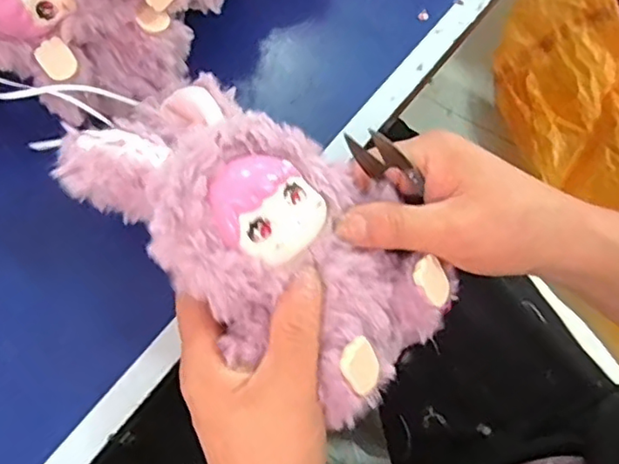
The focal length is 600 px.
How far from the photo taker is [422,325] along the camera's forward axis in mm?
300

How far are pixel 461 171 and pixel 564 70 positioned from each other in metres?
0.76

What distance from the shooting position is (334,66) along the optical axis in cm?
44.2

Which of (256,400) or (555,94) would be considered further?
(555,94)

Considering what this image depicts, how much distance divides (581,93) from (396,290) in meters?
0.76

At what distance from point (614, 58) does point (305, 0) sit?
0.64m

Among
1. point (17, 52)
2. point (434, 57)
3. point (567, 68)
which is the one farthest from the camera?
point (567, 68)

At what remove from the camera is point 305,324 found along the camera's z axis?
0.901 ft

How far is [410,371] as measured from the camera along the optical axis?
496 mm

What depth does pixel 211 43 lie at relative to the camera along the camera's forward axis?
44.2 cm

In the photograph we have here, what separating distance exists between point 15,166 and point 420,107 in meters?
0.77

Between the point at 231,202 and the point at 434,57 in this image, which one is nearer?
the point at 231,202

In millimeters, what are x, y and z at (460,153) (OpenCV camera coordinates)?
(75, -39, 301)

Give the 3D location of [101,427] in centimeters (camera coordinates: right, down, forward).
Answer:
(-11.6, 10.9, 33.8)

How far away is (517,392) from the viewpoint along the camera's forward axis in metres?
0.46

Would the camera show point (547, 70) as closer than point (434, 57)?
No

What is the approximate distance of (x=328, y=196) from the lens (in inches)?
11.64

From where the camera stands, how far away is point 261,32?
0.45 m

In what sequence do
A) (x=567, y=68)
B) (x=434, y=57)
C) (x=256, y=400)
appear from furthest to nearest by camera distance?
(x=567, y=68) → (x=434, y=57) → (x=256, y=400)

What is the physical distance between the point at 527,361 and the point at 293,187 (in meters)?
0.27

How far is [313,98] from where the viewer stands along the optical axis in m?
0.43

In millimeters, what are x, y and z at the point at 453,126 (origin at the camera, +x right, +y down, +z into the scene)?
(249, -183, 1043)

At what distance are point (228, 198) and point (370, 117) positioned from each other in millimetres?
176
